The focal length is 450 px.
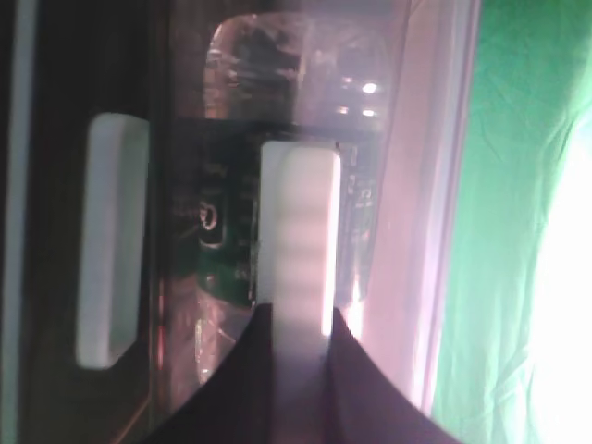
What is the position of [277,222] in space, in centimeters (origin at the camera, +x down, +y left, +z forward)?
(0.4, 0.4, 9.7)

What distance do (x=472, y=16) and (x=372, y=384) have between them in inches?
15.56

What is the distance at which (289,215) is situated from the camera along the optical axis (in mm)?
96

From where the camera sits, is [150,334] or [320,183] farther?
[150,334]

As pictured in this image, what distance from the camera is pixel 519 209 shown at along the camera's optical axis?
1.348 feet

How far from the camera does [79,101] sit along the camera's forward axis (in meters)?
0.198

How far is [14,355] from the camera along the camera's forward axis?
8.20 inches

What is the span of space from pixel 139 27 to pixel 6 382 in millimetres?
172

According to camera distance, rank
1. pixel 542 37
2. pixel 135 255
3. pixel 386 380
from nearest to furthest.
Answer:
1. pixel 386 380
2. pixel 135 255
3. pixel 542 37

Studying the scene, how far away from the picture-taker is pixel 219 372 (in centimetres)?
8.3

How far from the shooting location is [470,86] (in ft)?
1.321

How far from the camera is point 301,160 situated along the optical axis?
0.319ft

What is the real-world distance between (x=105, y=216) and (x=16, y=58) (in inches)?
3.39

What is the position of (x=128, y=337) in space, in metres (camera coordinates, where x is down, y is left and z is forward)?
(0.056, 0.073, 0.196)

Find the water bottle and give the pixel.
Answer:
(288, 75)

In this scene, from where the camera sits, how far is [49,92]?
19.8 centimetres

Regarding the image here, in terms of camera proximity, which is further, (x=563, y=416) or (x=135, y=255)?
(x=563, y=416)

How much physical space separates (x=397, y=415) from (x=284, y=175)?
1.99 inches
